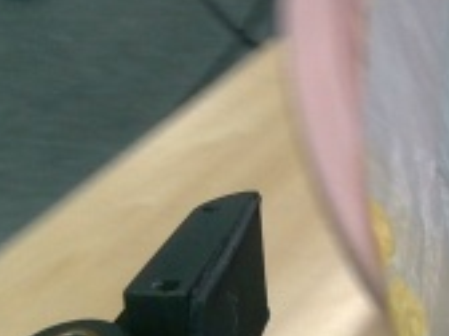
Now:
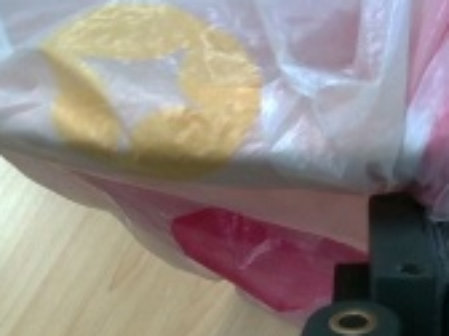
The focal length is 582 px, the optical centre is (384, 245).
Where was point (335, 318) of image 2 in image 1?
on the gripper
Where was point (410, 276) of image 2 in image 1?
on the gripper
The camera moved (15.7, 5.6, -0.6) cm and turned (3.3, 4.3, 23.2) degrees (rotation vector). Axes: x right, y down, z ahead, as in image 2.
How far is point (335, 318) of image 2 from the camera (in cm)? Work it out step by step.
Match in image 1: it moves with the camera, so can't triangulate
Depth ≈ 8.0 cm
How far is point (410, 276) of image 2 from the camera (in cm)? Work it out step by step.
Match in image 1: it moves with the camera, so can't triangulate
Depth ≈ 8.8 cm
